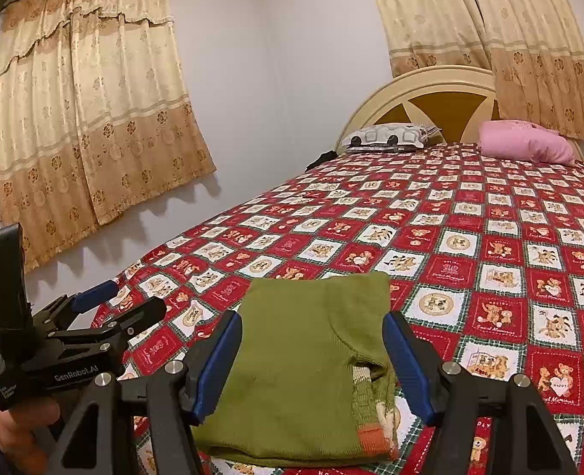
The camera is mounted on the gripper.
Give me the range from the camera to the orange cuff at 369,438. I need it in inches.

5.8

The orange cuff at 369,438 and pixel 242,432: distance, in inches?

4.5

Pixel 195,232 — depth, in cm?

90.9

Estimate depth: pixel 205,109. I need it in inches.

67.8

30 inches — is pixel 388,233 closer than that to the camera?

Yep.

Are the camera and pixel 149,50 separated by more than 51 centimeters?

Yep.

